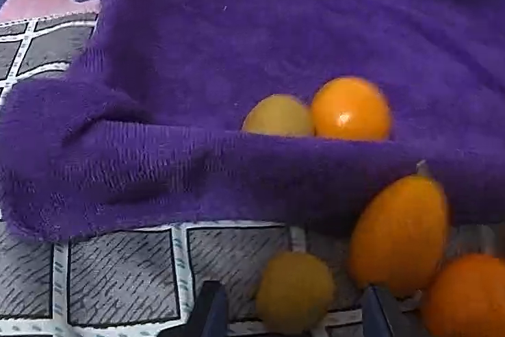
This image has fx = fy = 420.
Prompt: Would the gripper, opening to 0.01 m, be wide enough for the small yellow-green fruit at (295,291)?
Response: No

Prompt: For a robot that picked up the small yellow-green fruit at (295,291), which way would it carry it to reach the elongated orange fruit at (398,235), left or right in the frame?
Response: Right

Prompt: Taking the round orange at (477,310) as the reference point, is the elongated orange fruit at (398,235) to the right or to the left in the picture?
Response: Left

